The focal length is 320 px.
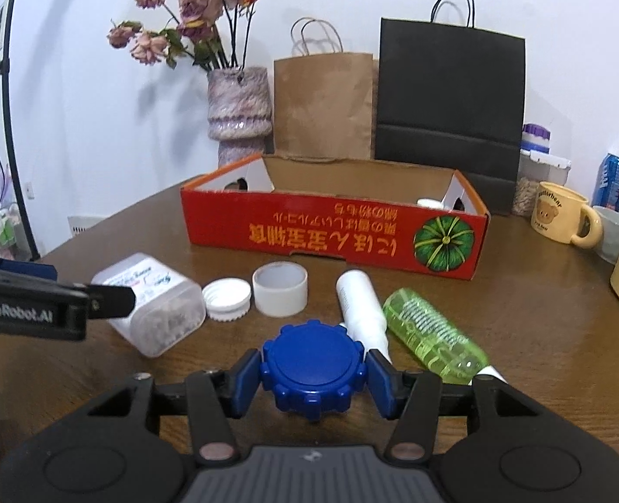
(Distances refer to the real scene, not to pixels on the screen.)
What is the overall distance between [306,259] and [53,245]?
1519mm

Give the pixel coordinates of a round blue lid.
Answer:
(313, 367)

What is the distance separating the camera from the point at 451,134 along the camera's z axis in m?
0.48

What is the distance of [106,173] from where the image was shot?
0.91m

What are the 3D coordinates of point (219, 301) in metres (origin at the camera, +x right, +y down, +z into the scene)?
(-0.071, 0.039, 0.247)

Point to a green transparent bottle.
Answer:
(433, 335)

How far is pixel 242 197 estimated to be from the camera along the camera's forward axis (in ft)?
1.08

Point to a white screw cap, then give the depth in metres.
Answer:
(228,298), 0.251 metres

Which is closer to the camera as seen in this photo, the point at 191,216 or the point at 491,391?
the point at 491,391

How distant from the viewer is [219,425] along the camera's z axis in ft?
0.21

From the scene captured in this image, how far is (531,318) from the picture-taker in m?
0.24

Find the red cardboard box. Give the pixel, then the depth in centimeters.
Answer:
[335, 235], 32.2 centimeters

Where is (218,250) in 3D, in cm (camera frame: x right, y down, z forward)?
(-10.6, -0.2, 36.9)

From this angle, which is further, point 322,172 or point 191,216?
point 322,172

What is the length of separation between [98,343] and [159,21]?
84.7cm

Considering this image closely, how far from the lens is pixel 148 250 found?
37.5 centimetres

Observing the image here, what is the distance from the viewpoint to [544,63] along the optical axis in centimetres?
44.3

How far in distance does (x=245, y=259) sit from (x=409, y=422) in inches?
11.77

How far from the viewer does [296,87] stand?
0.59 meters

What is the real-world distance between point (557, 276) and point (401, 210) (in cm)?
22.8

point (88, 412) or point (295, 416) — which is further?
point (295, 416)

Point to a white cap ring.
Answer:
(280, 287)

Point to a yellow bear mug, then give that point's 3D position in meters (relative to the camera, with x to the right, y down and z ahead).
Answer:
(562, 217), at (0.392, -0.063, 0.391)
